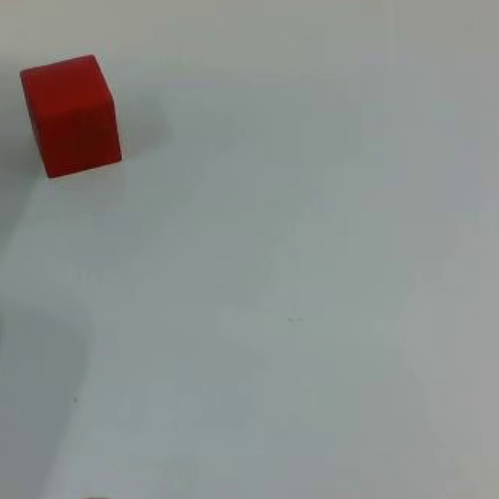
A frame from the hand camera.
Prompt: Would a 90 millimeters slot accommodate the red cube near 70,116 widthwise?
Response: Yes

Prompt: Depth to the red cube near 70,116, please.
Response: 0.55 meters

